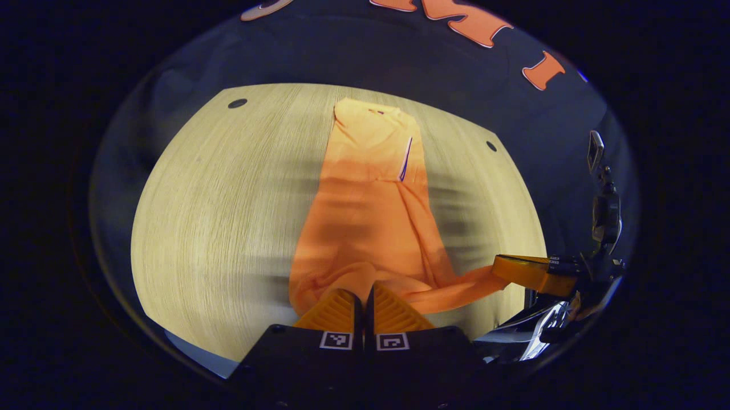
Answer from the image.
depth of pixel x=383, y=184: 0.282 m.
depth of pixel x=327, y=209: 0.239 m.
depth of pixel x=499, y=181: 0.401 m.
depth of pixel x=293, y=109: 0.354 m.
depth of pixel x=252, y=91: 0.361 m.
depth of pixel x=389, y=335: 0.066 m.
